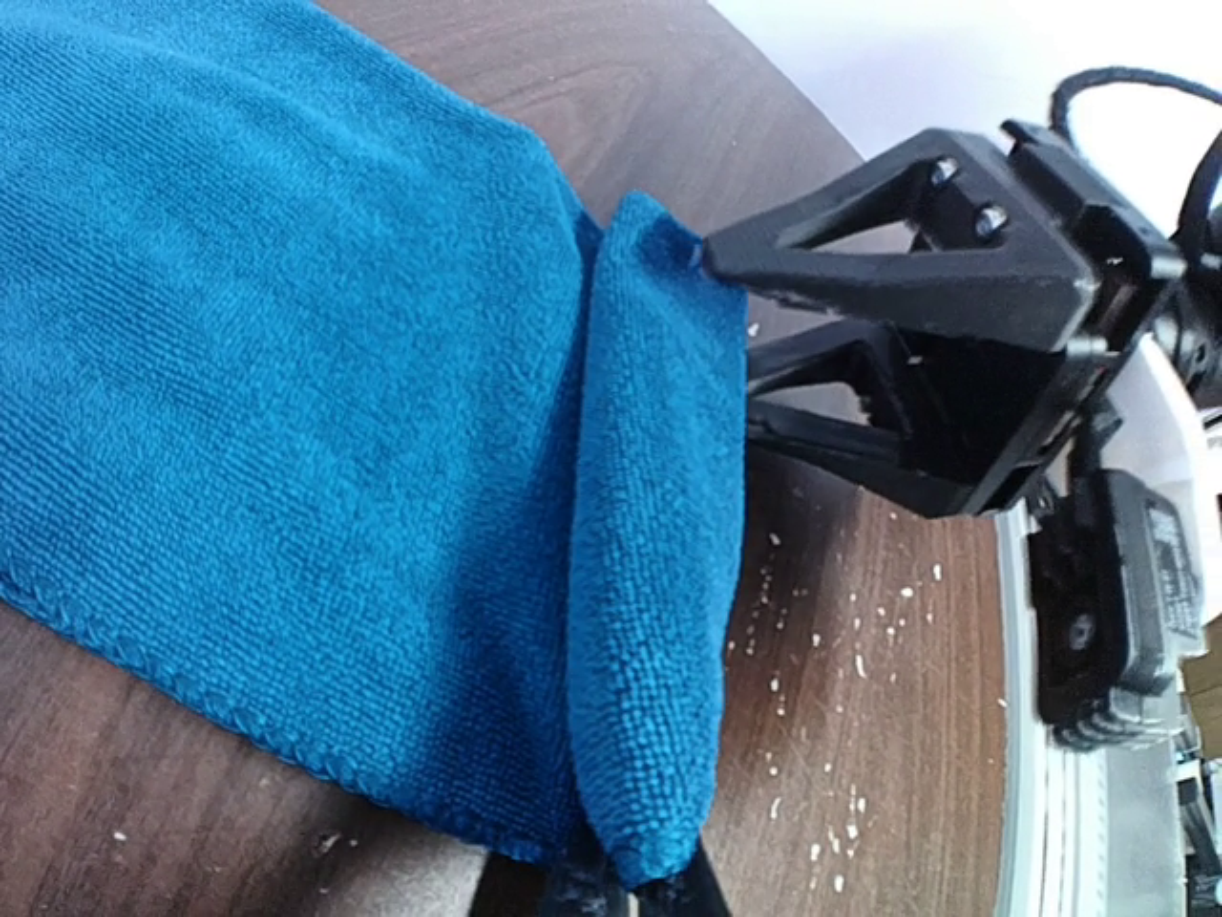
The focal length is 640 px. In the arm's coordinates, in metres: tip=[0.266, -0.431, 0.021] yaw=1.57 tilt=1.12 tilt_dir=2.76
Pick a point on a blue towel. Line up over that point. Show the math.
Blue towel: pixel (371, 434)
Where the gripper would land: (634, 811)
Error right in the image ≈ -0.051 m
Error up in the image ≈ 0.053 m
Image right, in the arm's axes = (cos(yaw), sin(yaw)) = (cos(1.57), sin(1.57)) = (0.001, 1.000)
Image up, in the arm's axes = (-sin(yaw), cos(yaw)) = (-1.000, 0.001)
Move = error right × image right + error up × image up = -0.051 × (0.001, 1.000) + 0.053 × (-1.000, 0.001) = (-0.053, -0.051) m
New position = tip + move = (0.266, -0.431) + (-0.053, -0.051) = (0.213, -0.482) m
Length of the move = √((-0.053)² + (-0.051)²) = 0.074 m
Lined up before moving (within 0.02 m)? 0.074 ≥ 0.02, so no
